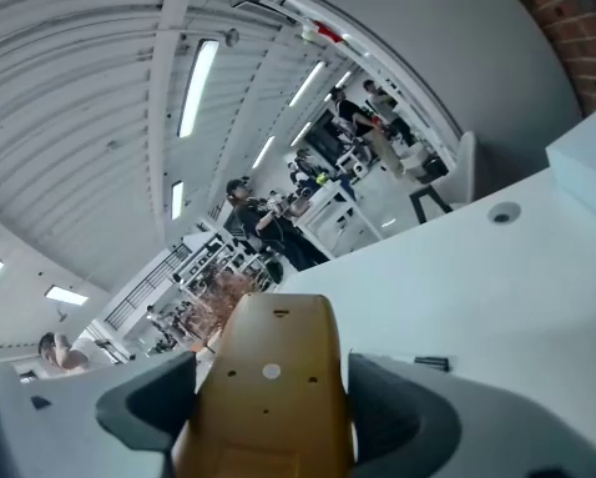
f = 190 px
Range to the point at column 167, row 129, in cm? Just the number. 207.7
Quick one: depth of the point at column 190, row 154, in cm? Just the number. 299.8
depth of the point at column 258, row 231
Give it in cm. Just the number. 189.2
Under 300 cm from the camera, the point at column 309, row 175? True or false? true
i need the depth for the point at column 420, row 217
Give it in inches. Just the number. 33.1
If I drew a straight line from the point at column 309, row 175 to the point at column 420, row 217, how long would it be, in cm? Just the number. 150.9
